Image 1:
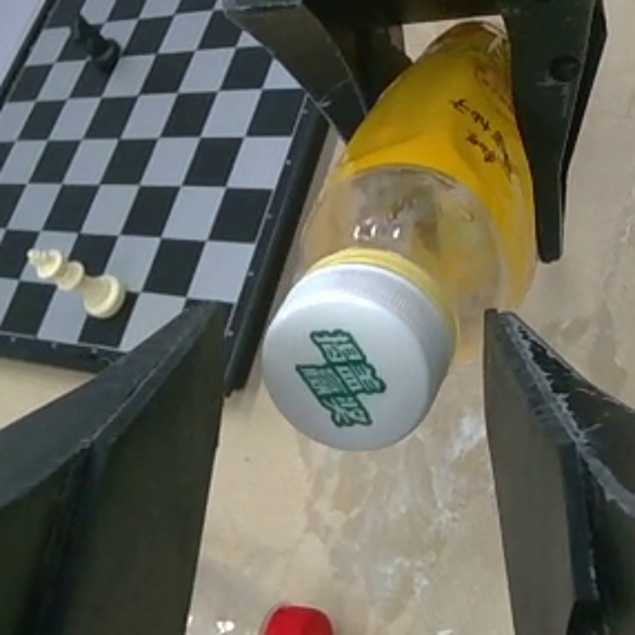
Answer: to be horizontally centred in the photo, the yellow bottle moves left.
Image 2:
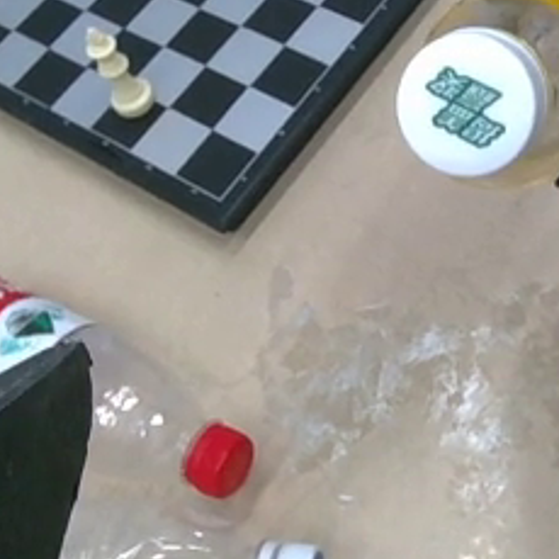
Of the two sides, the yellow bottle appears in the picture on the right.
